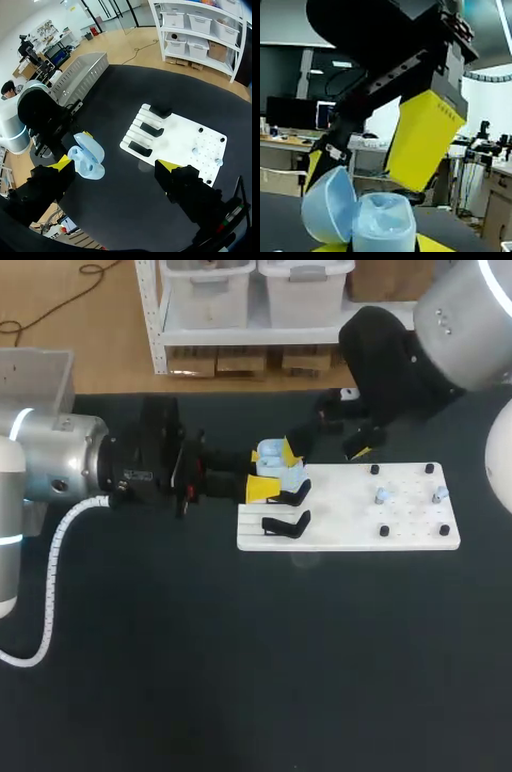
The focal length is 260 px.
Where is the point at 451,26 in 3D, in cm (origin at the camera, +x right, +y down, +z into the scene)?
(3.7, -5.6, 13.7)

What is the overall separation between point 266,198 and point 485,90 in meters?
2.94

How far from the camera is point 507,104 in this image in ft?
9.98

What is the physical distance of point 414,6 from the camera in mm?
176

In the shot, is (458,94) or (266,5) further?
(266,5)

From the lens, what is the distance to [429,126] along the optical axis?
4.23 inches

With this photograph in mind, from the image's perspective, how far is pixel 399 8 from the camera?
164 mm

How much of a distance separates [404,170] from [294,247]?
15.73 inches

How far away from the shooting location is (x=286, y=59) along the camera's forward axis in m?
3.08

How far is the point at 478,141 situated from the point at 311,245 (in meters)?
1.86

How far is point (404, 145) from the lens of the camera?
0.11m

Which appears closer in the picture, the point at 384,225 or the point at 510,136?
the point at 384,225

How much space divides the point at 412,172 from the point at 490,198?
2091mm

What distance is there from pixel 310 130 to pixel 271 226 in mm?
2352

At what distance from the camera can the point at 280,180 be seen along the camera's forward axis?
4.683 feet

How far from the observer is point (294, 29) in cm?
299.4

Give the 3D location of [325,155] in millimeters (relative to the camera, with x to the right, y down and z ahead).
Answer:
(-44, 21, 188)

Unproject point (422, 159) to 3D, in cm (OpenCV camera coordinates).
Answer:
(1.5, 1.4, 10.8)

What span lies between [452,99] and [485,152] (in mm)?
2067

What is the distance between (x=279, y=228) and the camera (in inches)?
18.58

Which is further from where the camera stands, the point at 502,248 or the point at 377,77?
the point at 502,248

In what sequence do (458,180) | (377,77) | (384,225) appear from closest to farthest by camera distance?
(384,225) → (377,77) → (458,180)

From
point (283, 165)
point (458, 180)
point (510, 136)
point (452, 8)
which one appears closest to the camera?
point (452, 8)
